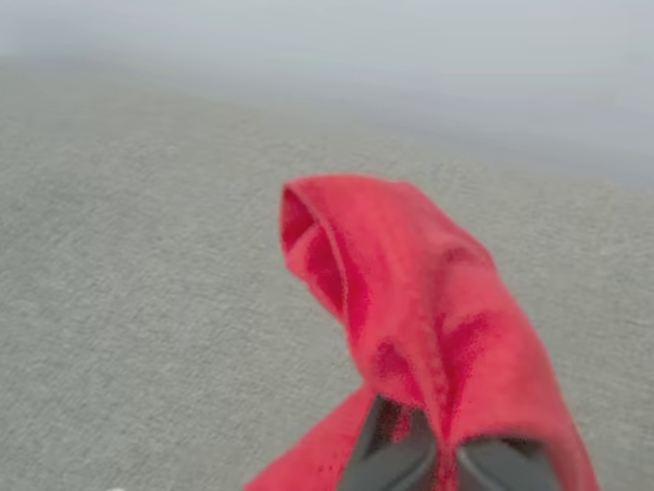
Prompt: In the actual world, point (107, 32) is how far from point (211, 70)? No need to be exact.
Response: 123 mm.

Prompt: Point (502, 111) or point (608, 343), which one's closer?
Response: Point (608, 343).

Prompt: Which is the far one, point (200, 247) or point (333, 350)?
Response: Point (200, 247).

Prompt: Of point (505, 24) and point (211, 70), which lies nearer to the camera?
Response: Point (505, 24).

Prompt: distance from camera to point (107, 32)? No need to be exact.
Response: 732 mm.

